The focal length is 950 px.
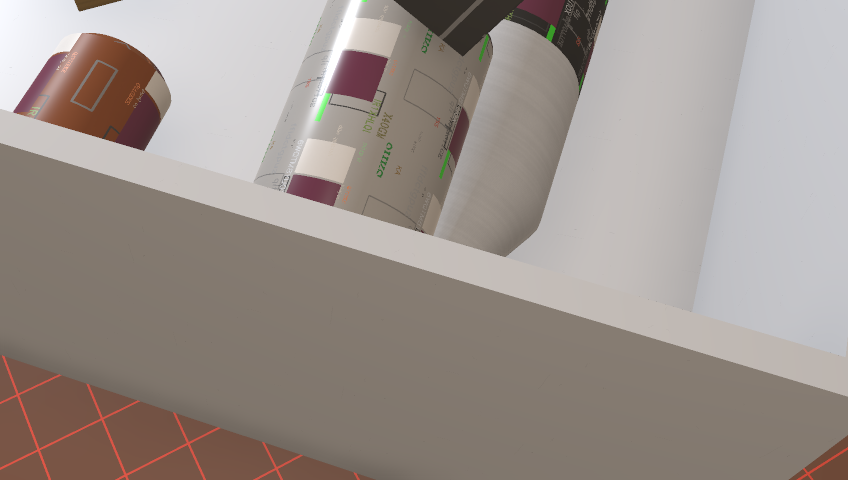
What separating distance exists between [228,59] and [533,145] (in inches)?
8.31

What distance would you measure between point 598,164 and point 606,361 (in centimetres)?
28.2

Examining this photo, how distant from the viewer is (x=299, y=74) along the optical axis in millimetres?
377

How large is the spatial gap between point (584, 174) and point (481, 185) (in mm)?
117

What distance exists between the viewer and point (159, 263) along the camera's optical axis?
0.974 ft

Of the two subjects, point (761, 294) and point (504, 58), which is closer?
point (761, 294)

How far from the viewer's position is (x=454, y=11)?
13.65 inches

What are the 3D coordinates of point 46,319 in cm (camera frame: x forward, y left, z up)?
(38.7, 15.5, -3.3)

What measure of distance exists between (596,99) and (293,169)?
0.253 meters

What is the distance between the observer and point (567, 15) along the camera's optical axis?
1.548ft

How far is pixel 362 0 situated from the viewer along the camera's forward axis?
37.1 centimetres

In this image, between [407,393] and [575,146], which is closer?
[407,393]

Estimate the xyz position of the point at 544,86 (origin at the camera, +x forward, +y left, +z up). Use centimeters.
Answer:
(45.0, -5.7, 7.3)

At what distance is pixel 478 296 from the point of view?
24.6 centimetres

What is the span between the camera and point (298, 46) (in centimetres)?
55.9

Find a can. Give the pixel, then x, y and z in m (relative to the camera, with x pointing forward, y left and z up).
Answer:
(376, 115), at (0.351, 0.018, 0.046)

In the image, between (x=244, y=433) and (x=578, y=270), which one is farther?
(x=578, y=270)

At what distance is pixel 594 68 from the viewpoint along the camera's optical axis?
0.557 metres
